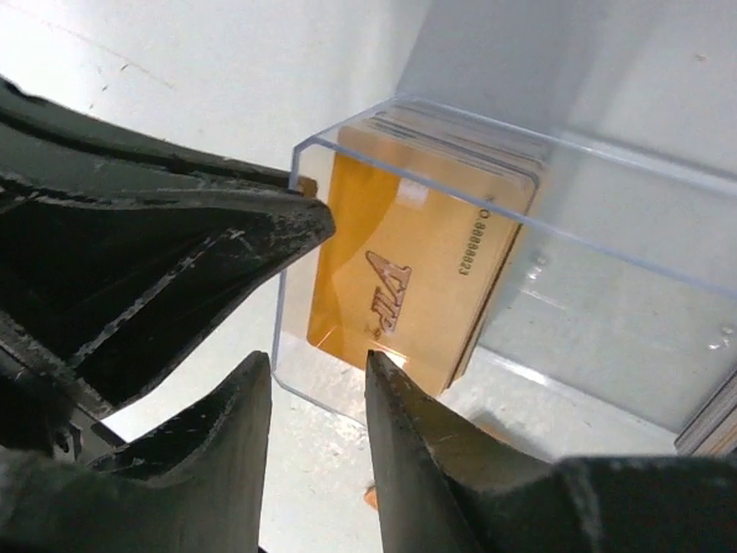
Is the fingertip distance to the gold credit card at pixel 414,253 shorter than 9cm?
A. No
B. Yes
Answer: B
